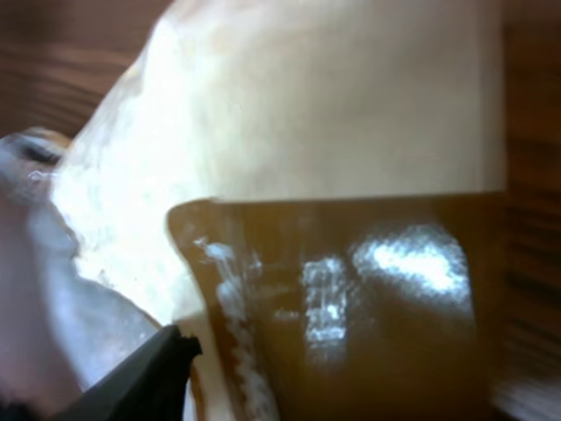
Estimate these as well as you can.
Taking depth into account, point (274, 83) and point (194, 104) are 34 mm apart.
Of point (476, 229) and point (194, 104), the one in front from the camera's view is point (476, 229).
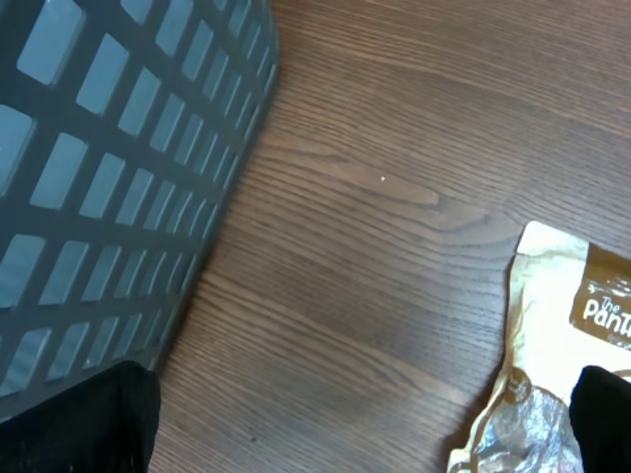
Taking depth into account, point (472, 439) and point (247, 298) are 185 mm apart.
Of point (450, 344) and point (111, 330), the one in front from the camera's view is point (111, 330).
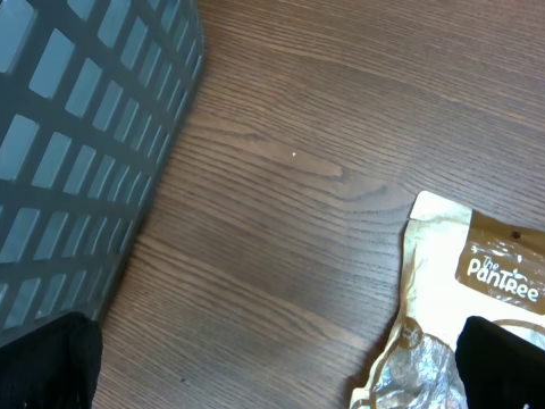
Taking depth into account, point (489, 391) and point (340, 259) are 227 mm apart.
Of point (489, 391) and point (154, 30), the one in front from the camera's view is point (489, 391).
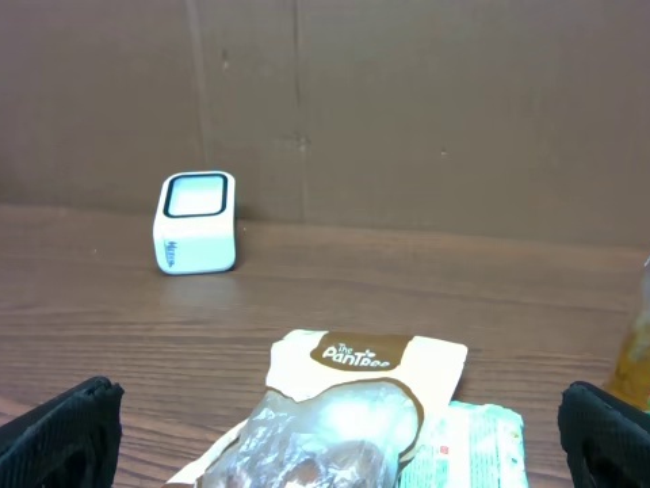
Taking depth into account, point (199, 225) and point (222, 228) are 26 mm apart.
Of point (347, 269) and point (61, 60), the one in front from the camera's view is point (347, 269).
